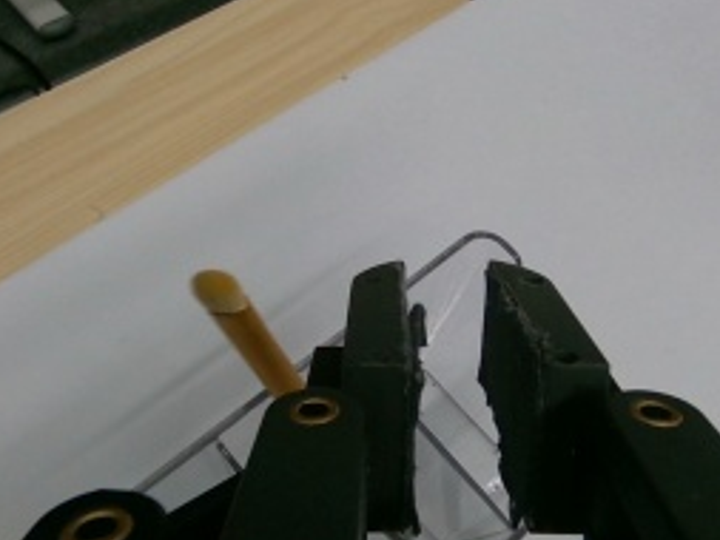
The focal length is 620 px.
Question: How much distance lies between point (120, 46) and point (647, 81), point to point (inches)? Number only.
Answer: 43.8

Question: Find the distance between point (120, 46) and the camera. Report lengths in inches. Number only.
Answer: 47.5

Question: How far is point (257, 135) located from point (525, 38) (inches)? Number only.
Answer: 6.4

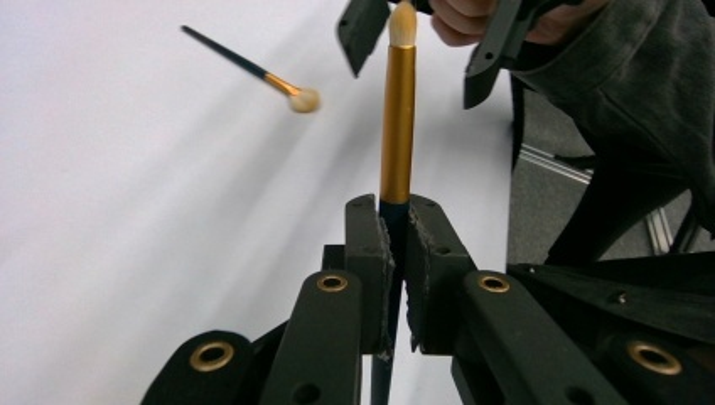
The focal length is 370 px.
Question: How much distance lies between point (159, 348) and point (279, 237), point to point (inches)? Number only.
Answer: 3.5

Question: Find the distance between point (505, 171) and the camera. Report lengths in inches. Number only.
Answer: 12.5

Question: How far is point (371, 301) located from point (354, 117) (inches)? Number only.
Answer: 10.5

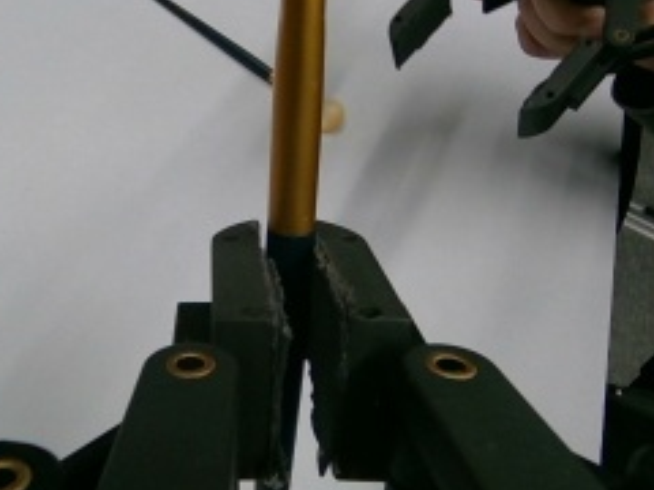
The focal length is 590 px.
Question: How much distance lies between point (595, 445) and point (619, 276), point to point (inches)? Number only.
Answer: 46.3

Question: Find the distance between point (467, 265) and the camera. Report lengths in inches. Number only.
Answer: 13.3

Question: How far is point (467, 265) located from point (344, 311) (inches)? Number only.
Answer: 10.6

